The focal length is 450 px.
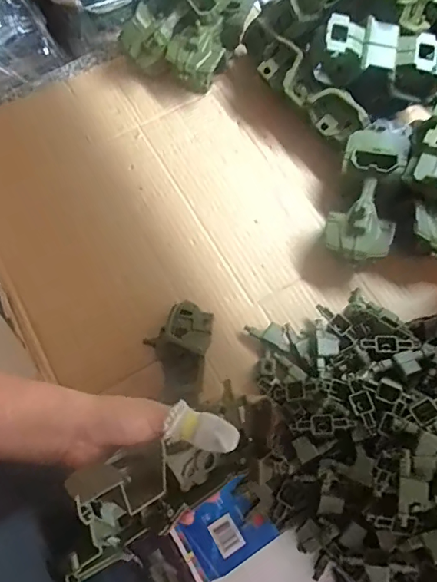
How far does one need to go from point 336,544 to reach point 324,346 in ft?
0.641

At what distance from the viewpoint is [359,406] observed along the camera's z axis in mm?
466

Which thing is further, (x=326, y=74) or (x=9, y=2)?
(x=9, y=2)

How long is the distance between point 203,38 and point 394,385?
1.687 ft

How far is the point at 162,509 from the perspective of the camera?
0.304m

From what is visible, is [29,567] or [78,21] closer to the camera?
[29,567]

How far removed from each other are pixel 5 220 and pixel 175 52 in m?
0.336

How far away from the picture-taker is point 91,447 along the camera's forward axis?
308 millimetres

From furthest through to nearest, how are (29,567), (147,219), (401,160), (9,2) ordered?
(9,2)
(147,219)
(401,160)
(29,567)

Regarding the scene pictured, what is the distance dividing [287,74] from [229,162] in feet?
0.447

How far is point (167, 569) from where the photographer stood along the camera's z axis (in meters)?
0.269

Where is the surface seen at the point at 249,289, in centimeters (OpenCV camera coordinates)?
(4.0, -0.2, 56.4)

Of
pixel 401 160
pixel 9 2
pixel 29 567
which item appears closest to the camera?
pixel 29 567

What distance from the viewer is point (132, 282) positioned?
1.912ft

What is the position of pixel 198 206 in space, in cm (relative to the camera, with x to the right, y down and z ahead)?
(-2.7, -11.5, 61.1)

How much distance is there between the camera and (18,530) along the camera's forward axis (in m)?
0.242

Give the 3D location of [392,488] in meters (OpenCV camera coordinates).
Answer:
(0.159, 0.180, 0.404)

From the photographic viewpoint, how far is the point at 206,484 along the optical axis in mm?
336

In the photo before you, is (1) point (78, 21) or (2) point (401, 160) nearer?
(2) point (401, 160)

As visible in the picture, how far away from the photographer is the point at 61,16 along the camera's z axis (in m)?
1.154

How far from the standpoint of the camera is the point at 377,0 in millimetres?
557

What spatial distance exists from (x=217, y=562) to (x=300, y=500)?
0.352 ft

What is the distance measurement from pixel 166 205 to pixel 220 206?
0.241ft
